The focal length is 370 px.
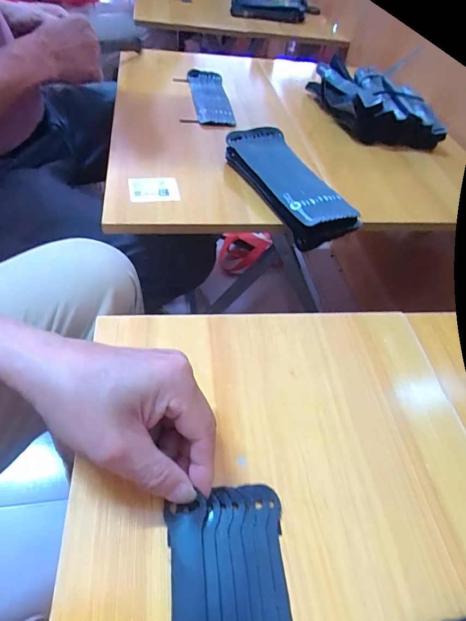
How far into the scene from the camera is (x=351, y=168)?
66.8cm

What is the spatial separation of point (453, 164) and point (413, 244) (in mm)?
283

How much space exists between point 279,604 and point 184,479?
8.9cm

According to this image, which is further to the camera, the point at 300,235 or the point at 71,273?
the point at 300,235

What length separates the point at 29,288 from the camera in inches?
13.18

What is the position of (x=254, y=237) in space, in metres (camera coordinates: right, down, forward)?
(0.067, -0.233, 1.174)

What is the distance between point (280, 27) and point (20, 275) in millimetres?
1141

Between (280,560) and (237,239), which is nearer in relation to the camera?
(280,560)

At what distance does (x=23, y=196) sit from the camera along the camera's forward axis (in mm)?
535

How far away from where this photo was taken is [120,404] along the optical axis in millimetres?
205

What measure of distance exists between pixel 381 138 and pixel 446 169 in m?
0.16

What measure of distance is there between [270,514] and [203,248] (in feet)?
1.31

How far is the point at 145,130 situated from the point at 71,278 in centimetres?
49.3

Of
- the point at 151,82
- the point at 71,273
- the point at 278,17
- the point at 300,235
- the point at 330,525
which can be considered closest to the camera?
the point at 330,525

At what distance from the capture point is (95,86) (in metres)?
0.72

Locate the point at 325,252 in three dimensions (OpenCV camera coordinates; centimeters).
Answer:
(30.9, -19.4, 122.7)

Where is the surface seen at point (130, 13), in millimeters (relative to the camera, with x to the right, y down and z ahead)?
(-331, -962, 1190)

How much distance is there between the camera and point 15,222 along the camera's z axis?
20.61 inches

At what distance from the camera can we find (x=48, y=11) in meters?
0.60

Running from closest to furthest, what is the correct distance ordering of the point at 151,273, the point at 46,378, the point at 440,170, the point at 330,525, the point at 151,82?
the point at 46,378 → the point at 330,525 → the point at 151,273 → the point at 440,170 → the point at 151,82

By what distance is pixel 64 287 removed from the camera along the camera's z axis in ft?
1.09

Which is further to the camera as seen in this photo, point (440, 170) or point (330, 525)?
point (440, 170)

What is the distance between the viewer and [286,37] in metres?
1.12
